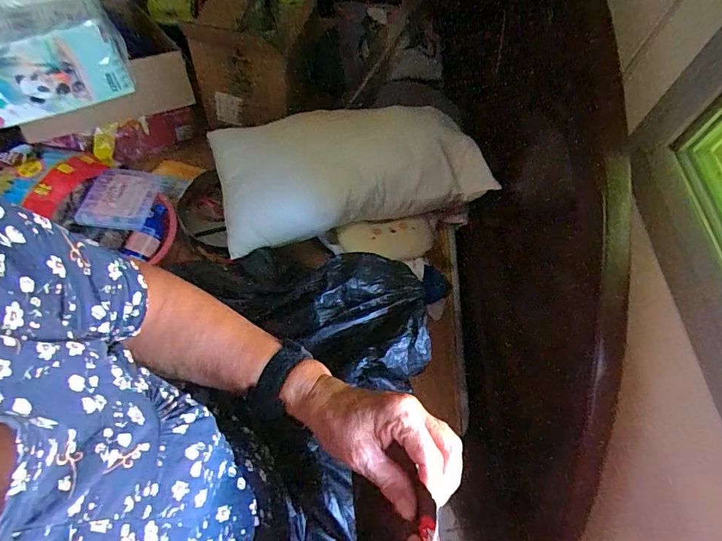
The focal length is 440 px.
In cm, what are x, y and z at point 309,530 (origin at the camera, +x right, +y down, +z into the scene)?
(-8.0, 41.3, 70.0)

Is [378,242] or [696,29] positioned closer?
[696,29]

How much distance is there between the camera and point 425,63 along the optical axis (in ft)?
4.377

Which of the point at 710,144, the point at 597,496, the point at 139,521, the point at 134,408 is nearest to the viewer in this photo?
the point at 139,521

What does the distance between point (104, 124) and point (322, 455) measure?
0.936m

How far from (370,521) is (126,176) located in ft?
3.065

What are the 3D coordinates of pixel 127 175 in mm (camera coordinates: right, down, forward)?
(-534, -218, 1029)

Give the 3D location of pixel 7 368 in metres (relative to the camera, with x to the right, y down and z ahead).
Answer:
(-0.174, 0.048, 0.224)

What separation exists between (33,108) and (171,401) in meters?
0.809

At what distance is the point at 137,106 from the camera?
107.9 cm

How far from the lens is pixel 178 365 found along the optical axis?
15.60 inches

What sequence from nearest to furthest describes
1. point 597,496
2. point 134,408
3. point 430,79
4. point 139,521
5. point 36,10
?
point 139,521 < point 134,408 < point 36,10 < point 597,496 < point 430,79

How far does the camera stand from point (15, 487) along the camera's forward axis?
0.181 metres

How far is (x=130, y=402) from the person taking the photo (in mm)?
286

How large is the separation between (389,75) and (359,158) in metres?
0.561

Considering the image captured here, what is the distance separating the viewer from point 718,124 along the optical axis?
1.930 ft

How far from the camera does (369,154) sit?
101.6 centimetres

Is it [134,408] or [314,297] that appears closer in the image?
[134,408]

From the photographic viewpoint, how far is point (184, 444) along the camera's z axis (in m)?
0.297

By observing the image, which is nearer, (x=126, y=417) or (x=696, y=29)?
(x=126, y=417)

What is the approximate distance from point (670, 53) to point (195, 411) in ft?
2.928

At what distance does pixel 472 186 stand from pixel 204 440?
88.2cm

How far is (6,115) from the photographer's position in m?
0.832
